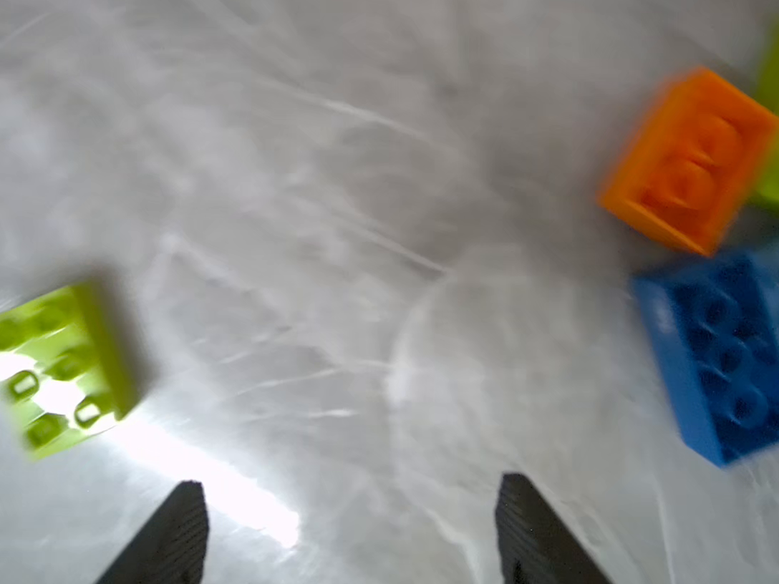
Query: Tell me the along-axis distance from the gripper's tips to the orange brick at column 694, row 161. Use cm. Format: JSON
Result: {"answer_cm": 9.2}
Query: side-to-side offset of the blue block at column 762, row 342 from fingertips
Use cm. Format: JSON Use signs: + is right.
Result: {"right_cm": 14.5}
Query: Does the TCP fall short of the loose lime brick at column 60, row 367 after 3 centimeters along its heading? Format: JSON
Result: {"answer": true}
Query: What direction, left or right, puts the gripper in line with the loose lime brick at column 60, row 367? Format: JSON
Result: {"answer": "left"}
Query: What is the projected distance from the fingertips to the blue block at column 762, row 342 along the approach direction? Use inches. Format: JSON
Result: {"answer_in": 2.8}
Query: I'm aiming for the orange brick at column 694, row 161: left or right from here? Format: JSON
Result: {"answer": "right"}
